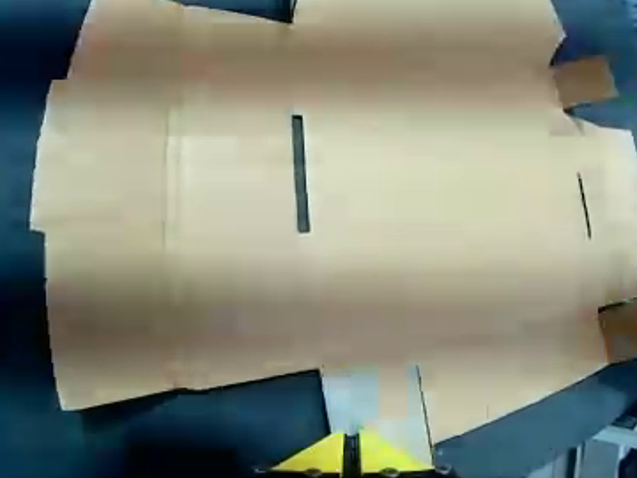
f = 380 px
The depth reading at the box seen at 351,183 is 0.136 metres.
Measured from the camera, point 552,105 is 0.204 metres away.
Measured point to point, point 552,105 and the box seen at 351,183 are 0.174 metres apart.
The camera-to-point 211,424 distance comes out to 0.105 metres.
